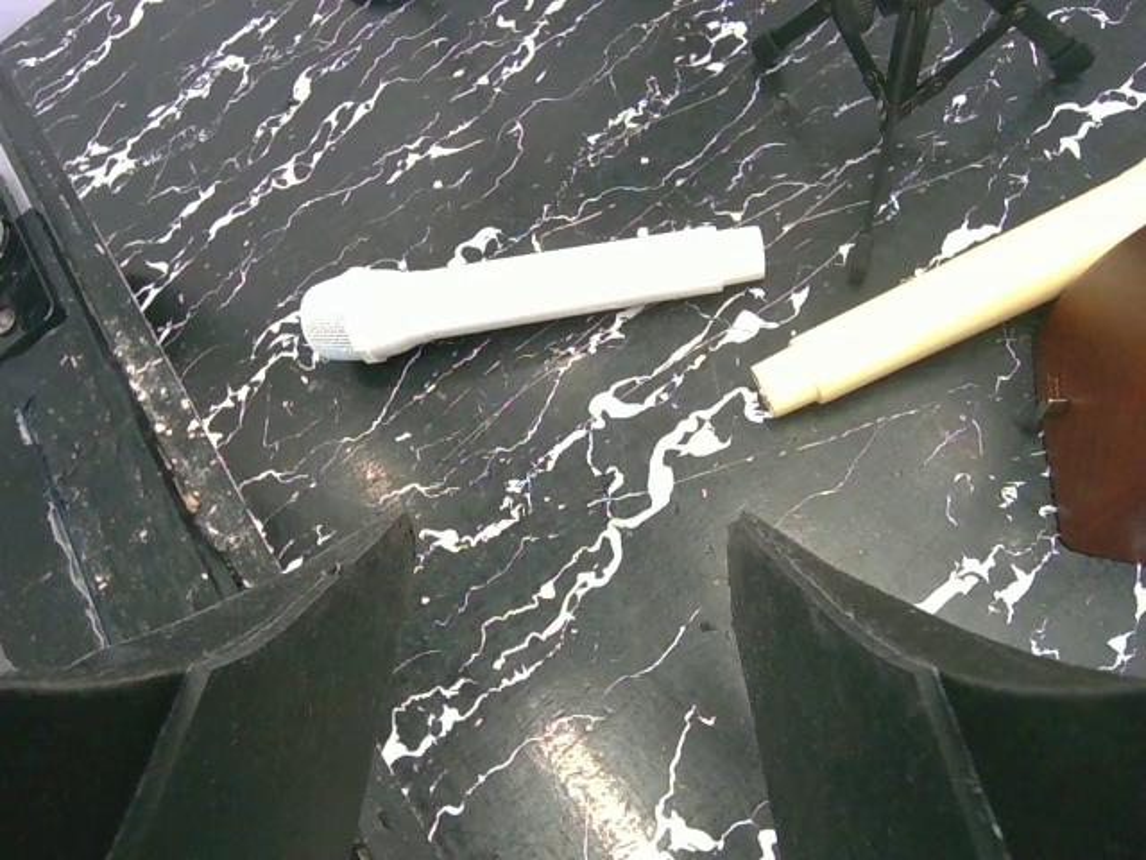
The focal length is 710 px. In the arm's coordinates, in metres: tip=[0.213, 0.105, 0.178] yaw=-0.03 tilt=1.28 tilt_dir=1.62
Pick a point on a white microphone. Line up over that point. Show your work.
White microphone: at (367, 314)
Spot straight below the gripper: (663, 636)
Gap right in the picture: about -0.135 m
Gap up in the picture: about 0.153 m
Picture right, in the arm's axes = (cos(yaw), sin(yaw)) = (cos(-0.03), sin(-0.03)) = (1.000, -0.030)
Picture up, in the arm's axes = (-sin(yaw), cos(yaw)) = (0.030, 1.000)
Move = gap right * picture right + gap up * picture up = -0.135 * (1.000, -0.030) + 0.153 * (0.030, 1.000) = (-0.130, 0.157) m
Goal = tip + move = (0.213, 0.105) + (-0.130, 0.157) = (0.083, 0.262) m
Length of the move = sqrt((-0.130)^2 + 0.157^2) = 0.204 m
Lined up to begin with (within 0.02 m)? 0.204 >= 0.02, so no
